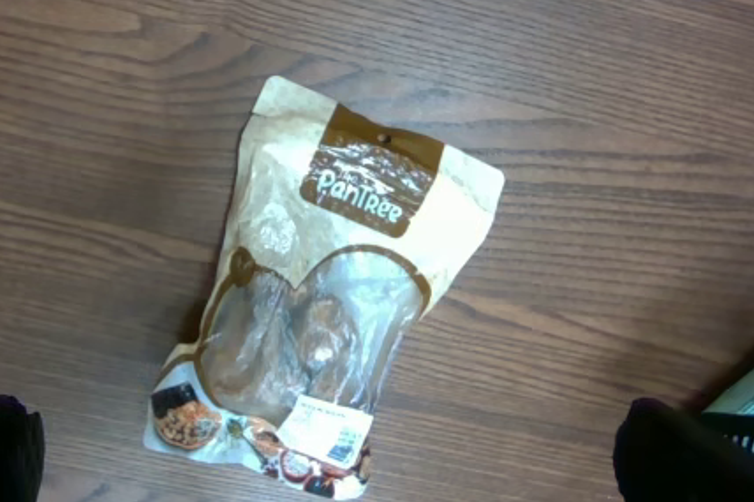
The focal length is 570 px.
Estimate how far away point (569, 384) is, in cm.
37.5
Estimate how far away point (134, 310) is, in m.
0.349
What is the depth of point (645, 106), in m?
0.360
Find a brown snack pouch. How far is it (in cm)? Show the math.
Pixel: (363, 201)
Opposite edges: (251, 467), (387, 129)
Size in the image = √((387 − 251)² + (467 − 129)²) = 364 px
Real size ≈ 21.4 cm
Depth = focal length × real size ÷ size in the image = 570 × 21.4 ÷ 364 = 33.5 cm
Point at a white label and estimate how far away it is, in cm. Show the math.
Pixel: (325, 430)
Opposite edges: (289, 415), (361, 444)
Size in the image = √((361 − 289)² + (444 − 415)²) = 78 px
Real size ≈ 4.6 cm
Depth = focal length × real size ÷ size in the image = 570 × 4.6 ÷ 78 = 33.6 cm
